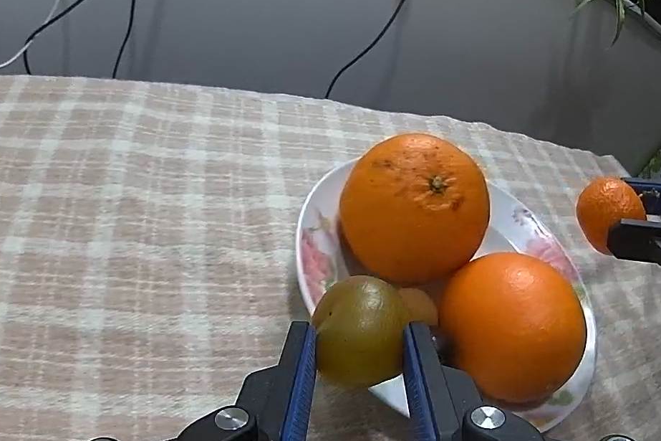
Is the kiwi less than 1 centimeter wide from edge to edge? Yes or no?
No.
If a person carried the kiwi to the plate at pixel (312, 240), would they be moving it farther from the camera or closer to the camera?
farther
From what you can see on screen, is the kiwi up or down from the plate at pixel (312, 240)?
down
